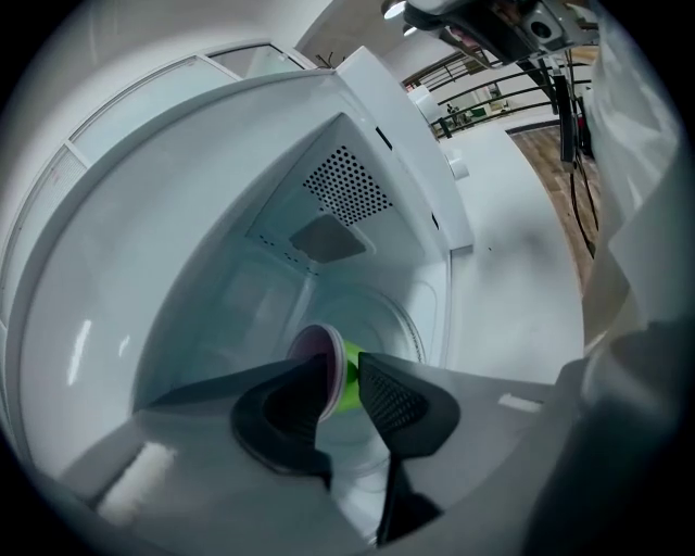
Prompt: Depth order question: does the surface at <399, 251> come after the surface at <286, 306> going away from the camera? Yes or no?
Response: no

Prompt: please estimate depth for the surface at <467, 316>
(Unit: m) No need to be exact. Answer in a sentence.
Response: From where the picture was taken, the surface at <467, 316> is about 0.17m away.

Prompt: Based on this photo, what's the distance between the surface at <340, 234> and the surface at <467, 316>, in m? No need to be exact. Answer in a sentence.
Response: Measured point to point, the surface at <340, 234> and the surface at <467, 316> are 0.18m apart.

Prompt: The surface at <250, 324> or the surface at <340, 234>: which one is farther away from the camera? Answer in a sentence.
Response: Of the surface at <250, 324> and the surface at <340, 234>, the more remote from the camera is the surface at <250, 324>.

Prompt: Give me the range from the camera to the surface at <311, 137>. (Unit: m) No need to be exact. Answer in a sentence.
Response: The surface at <311, 137> sits 0.06m from the camera.

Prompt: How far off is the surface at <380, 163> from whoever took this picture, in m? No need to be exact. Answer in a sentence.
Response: The surface at <380, 163> is at a depth of 0.10m.

